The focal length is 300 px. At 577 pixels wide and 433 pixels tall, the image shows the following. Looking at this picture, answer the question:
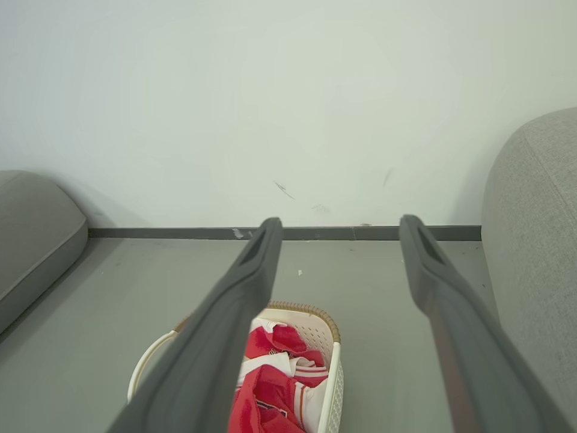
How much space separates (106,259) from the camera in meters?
1.045

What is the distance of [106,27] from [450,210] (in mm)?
787

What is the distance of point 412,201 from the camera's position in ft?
2.049

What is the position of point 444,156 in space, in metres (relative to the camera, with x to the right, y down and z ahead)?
(0.294, -0.114, 0.531)

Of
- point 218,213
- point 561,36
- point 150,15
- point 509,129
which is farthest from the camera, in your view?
point 218,213

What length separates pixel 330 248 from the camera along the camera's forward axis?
0.775 meters

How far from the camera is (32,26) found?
0.663m

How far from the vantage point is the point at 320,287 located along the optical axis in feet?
2.250

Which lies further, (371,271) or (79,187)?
(79,187)

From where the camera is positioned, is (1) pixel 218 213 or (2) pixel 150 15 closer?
(2) pixel 150 15

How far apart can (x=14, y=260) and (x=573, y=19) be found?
126.4 cm

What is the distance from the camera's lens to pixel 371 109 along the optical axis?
523 mm

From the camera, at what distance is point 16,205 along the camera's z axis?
88.6 cm

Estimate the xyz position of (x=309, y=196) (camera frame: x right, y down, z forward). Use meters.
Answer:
(0.052, -0.048, 0.721)

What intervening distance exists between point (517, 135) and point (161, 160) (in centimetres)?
77.6

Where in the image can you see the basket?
(324, 337)

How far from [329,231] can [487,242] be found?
1.292 ft

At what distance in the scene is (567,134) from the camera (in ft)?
0.978
